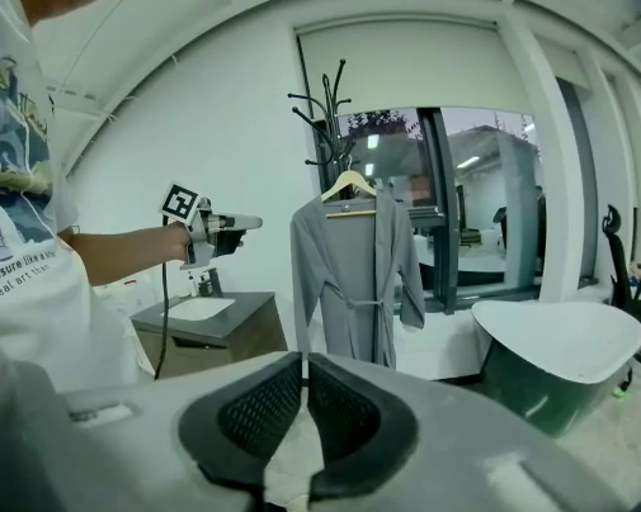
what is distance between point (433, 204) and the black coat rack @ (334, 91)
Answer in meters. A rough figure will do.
0.86 m
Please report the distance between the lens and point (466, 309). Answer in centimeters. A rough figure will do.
112 cm
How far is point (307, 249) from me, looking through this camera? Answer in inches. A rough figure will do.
25 in
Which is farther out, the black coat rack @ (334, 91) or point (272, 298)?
point (272, 298)
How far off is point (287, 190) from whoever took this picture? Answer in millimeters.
937 mm
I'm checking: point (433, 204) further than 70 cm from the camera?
yes
